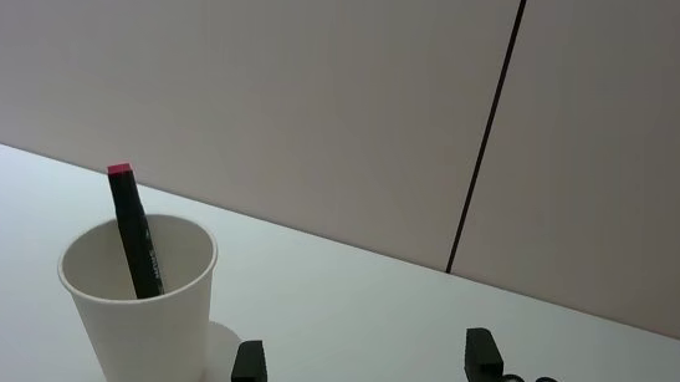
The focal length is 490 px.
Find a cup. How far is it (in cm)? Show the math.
Location: (148, 341)
Edges: (90, 336), (210, 281)
Size in pixels = √((210 − 90)² + (336 − 281)²) = 132 px
True size ≈ 7.4 cm
Depth = focal length × true size ÷ size in pixels = 490 × 7.4 ÷ 132 = 27.5 cm
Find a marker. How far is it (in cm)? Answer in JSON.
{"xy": [134, 230], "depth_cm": 31.3}
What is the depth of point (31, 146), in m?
0.59
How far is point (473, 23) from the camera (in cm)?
37.8
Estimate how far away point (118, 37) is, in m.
0.48
